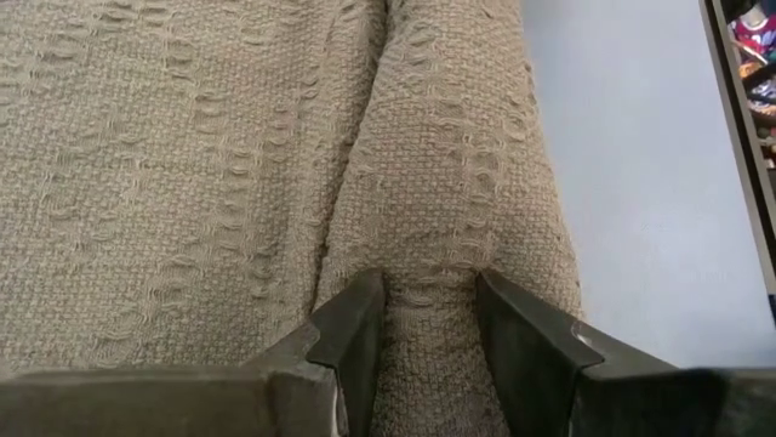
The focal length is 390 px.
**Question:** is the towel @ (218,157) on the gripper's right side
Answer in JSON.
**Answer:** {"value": false}

